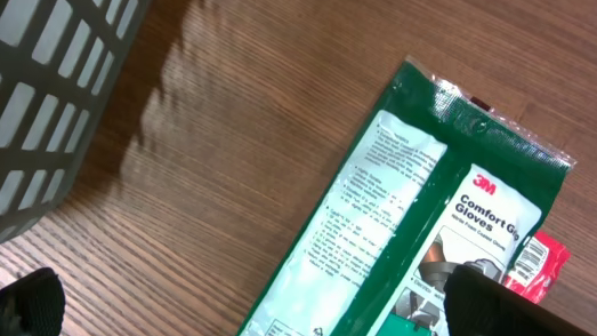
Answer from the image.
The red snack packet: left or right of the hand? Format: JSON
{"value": "right"}
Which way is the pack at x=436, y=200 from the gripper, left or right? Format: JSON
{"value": "right"}
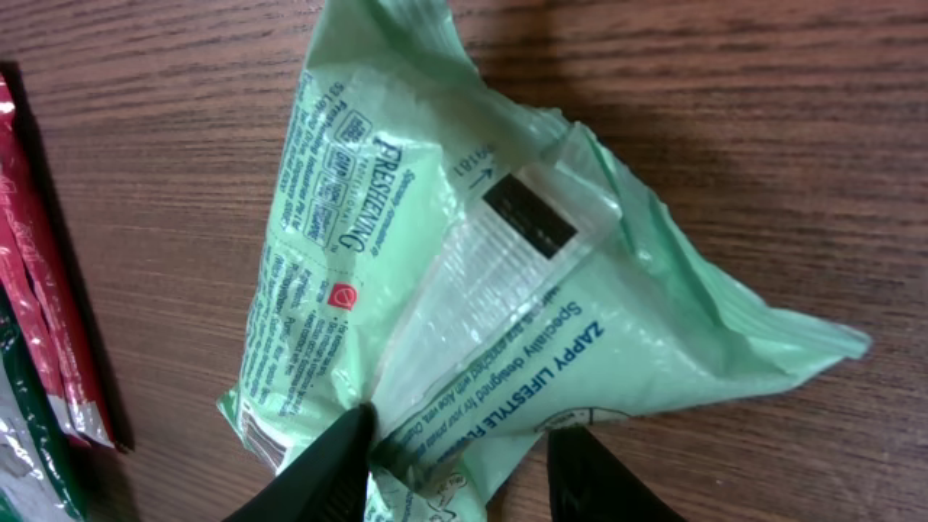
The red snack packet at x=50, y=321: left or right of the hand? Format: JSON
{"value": "left"}
